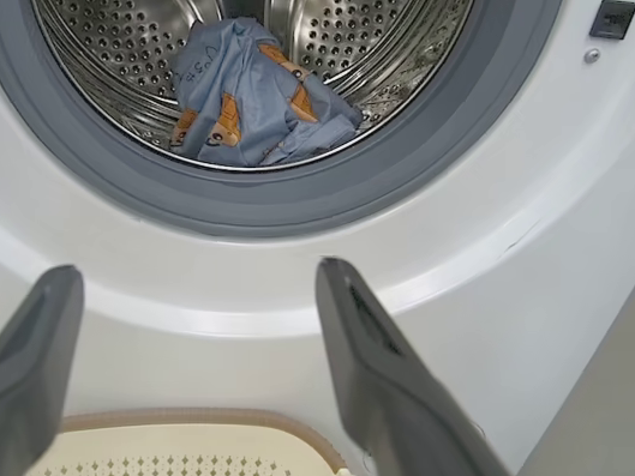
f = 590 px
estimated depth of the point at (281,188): 392 millimetres.
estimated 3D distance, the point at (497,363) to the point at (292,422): 159 millimetres.
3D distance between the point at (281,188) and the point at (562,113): 174 millimetres.
